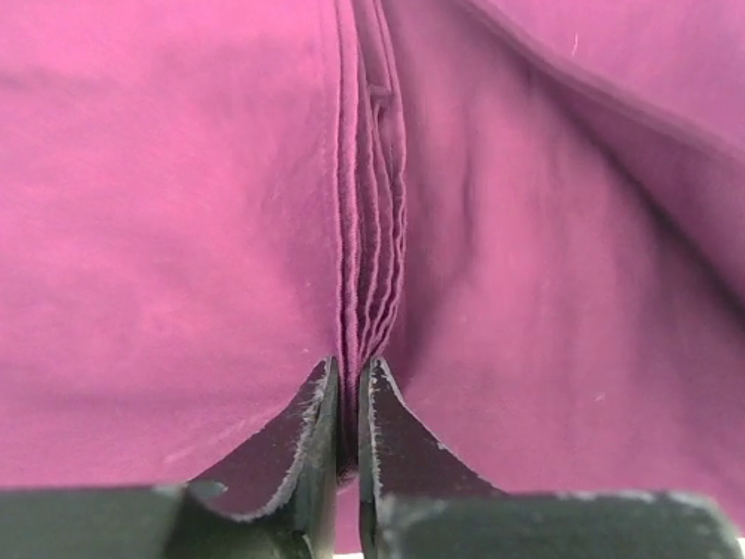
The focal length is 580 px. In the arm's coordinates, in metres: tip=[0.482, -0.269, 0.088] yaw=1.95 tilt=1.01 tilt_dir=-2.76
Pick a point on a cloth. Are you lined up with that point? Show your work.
Cloth: pixel (521, 153)
Spot straight below the gripper: (355, 365)
Gap right in the picture ≈ 0.057 m
Gap up in the picture ≈ 0.074 m
Picture right, in the arm's axes = (cos(yaw), sin(yaw)) = (cos(1.95), sin(1.95)) = (-0.370, 0.929)
Picture up, in the arm's axes = (-sin(yaw), cos(yaw)) = (-0.929, -0.370)
Move = gap right × picture right + gap up × picture up = 0.057 × (-0.370, 0.929) + 0.074 × (-0.929, -0.370) = (-0.090, 0.026) m
New position = tip + move = (0.482, -0.269) + (-0.090, 0.026) = (0.392, -0.243) m
Distance to move = √((-0.090)² + 0.026²) = 0.094 m
Lined up (within 0.02 m)? 0.094 ≥ 0.02, so no
